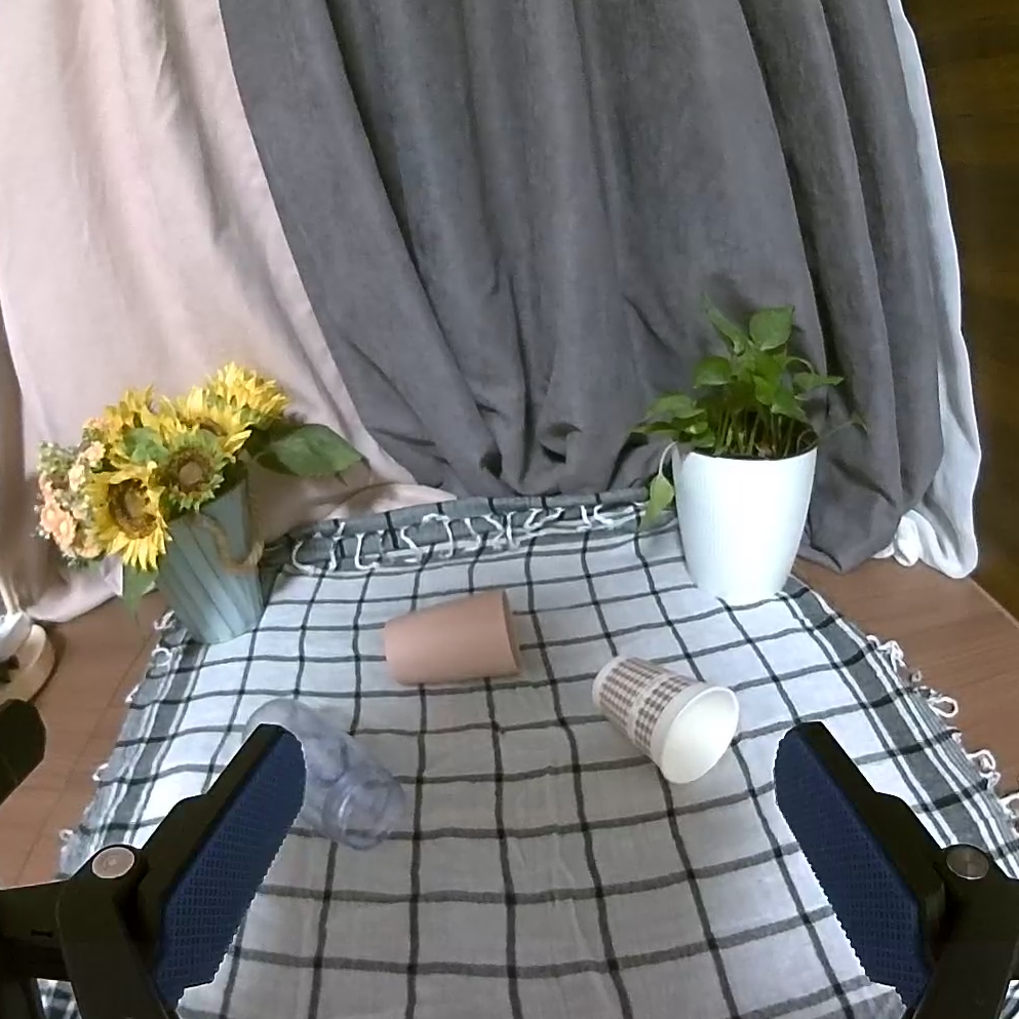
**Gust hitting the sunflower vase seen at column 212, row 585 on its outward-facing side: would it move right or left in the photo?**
Right.

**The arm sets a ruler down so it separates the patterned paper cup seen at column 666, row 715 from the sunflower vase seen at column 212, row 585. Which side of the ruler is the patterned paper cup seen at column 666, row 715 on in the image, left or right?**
Right.

